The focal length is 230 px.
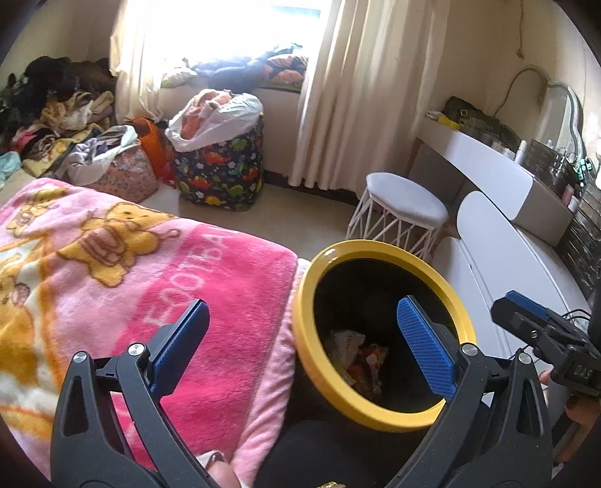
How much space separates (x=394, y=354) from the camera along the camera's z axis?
1.221ft

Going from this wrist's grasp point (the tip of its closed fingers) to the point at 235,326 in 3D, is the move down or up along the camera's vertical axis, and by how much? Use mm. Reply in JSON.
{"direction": "down", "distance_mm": 63}

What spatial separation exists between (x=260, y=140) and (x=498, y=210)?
3.707ft

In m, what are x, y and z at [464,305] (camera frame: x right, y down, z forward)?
(0.493, 0.199, 0.546)

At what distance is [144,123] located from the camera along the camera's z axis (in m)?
1.119

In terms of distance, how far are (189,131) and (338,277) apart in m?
1.008

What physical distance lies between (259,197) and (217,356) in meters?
1.259

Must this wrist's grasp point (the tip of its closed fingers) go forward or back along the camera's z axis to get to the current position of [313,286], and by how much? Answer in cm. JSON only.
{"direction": "forward", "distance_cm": 12.0}

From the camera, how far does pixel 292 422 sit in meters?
0.183

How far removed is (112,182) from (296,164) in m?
1.066

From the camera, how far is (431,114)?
1.020 m

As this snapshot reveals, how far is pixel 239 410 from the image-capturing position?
170 millimetres

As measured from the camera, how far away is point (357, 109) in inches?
42.30

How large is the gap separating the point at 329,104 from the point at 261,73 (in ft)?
1.555

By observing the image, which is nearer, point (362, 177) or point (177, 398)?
point (177, 398)

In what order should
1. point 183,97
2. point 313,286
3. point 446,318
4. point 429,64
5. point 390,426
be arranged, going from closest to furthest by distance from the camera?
1. point 390,426
2. point 313,286
3. point 446,318
4. point 429,64
5. point 183,97

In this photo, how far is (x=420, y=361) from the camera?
7.9 centimetres

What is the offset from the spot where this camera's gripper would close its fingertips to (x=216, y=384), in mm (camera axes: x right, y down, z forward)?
(-82, 106, 50)

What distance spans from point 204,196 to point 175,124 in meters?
0.426

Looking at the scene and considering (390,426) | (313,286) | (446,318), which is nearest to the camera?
(390,426)

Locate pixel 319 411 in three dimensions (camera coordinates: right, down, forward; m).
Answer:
(0.021, 0.187, 0.199)

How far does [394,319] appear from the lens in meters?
0.380

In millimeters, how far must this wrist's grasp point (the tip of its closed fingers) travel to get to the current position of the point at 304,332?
85

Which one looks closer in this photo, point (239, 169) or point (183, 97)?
point (239, 169)

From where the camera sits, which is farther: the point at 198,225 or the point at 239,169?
the point at 239,169

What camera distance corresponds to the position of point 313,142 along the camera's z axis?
3.908ft

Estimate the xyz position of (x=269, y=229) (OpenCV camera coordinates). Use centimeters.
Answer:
(-16.0, -4.8, 119.6)
